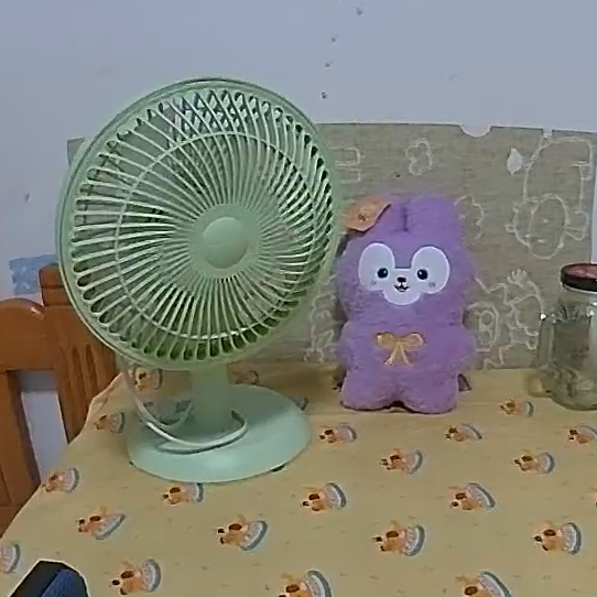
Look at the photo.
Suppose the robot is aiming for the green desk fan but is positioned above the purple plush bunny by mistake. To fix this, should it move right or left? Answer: Left
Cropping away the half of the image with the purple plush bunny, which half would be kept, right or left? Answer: Left
